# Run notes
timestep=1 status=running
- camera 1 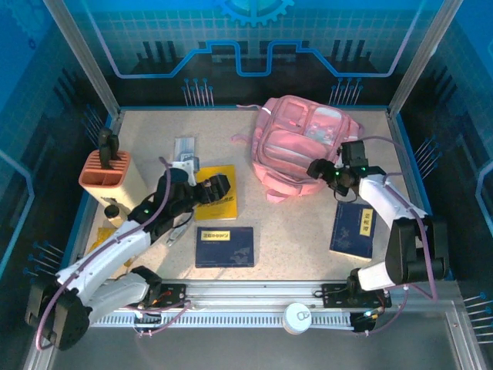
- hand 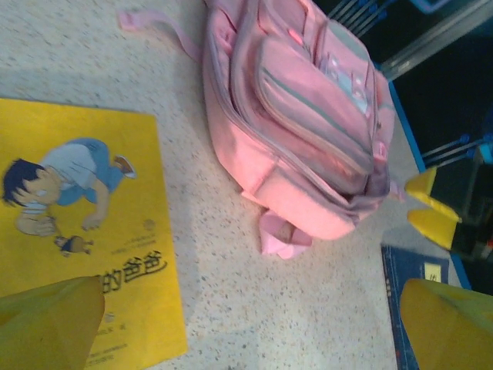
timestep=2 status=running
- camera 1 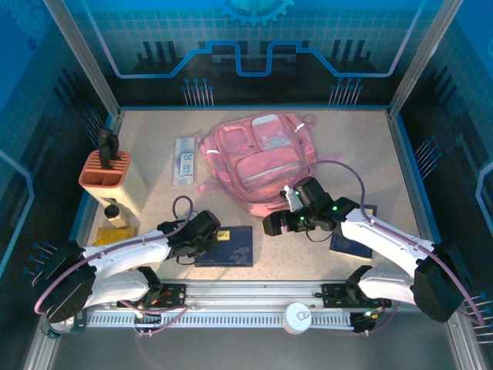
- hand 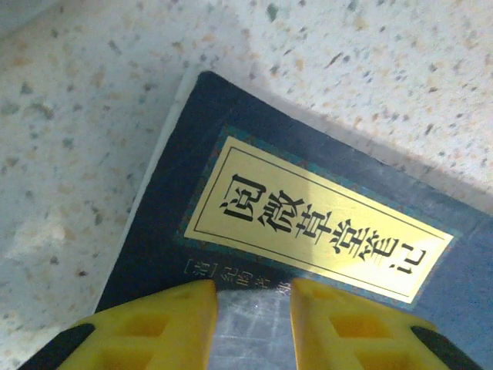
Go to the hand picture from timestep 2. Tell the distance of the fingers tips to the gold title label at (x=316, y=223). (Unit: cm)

3.0

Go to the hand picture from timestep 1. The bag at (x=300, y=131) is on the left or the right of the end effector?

right

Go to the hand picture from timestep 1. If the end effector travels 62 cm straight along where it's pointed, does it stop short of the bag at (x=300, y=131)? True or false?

False.

